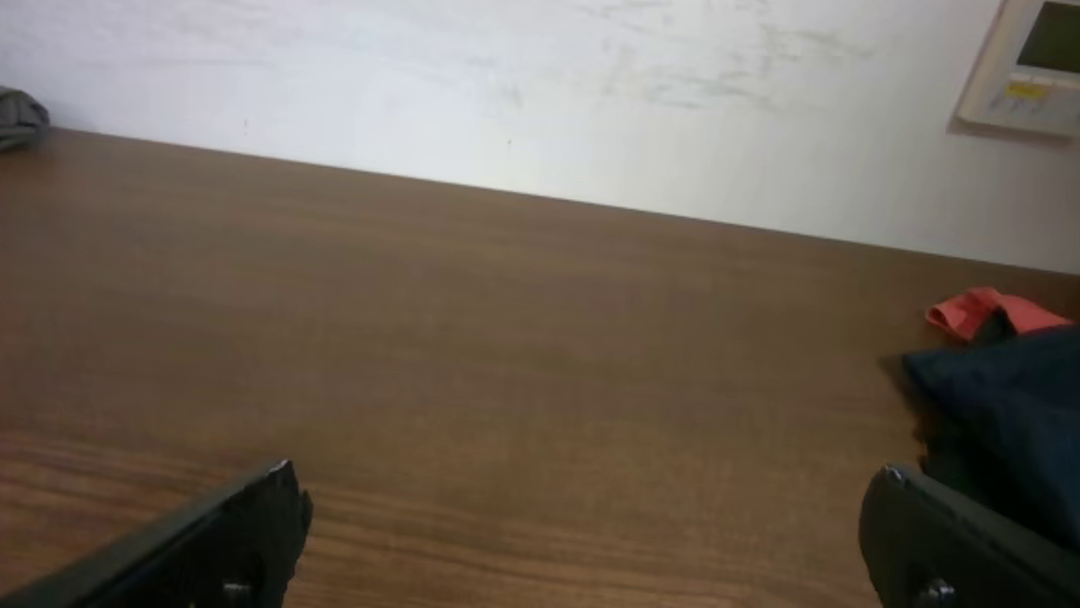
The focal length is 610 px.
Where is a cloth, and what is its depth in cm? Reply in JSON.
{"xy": [17, 112], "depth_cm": 55.6}
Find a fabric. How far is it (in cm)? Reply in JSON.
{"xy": [1062, 400], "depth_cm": 35.9}
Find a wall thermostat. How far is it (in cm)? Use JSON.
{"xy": [1079, 73], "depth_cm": 52.8}
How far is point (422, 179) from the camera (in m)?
0.619
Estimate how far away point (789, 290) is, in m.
0.526
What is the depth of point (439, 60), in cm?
56.4
